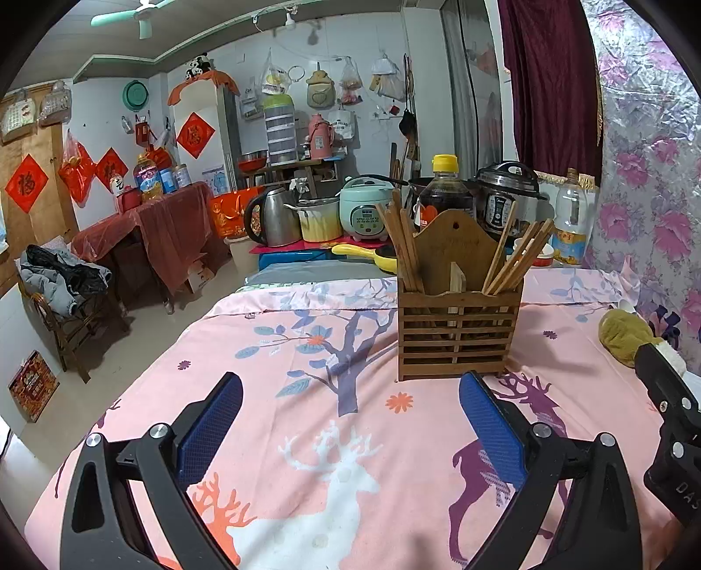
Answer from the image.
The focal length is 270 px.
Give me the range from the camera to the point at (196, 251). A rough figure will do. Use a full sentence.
In camera coordinates, the point at (196, 251) has a depth of 6 feet.
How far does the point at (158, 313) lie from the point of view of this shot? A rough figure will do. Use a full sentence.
From where the picture was taken, the point at (158, 313) is about 5 feet away.
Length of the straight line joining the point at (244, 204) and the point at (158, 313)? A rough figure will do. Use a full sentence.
The segment joining the point at (244, 204) and the point at (158, 313) has a length of 3 feet.
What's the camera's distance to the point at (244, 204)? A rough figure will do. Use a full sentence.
The point at (244, 204) is at a depth of 6 feet.
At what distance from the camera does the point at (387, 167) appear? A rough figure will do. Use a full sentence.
The scene depth at the point at (387, 167) is 7 feet.
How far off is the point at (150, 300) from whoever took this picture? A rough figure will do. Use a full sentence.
Looking through the camera, the point at (150, 300) is about 6 feet away.
